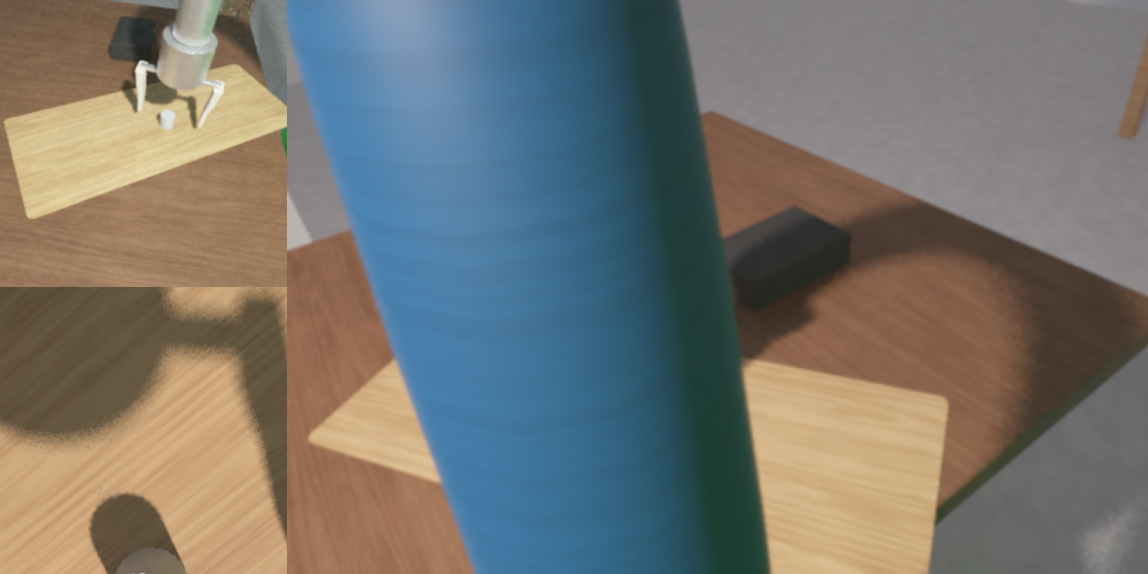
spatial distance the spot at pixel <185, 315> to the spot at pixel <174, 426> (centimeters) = 3.8
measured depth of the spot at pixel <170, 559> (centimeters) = 14.3
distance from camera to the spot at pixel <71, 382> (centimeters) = 15.2
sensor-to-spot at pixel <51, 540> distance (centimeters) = 15.5
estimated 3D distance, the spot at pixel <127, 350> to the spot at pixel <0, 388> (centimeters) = 4.6
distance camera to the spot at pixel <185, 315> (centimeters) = 14.6
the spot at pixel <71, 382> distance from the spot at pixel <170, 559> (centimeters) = 6.9
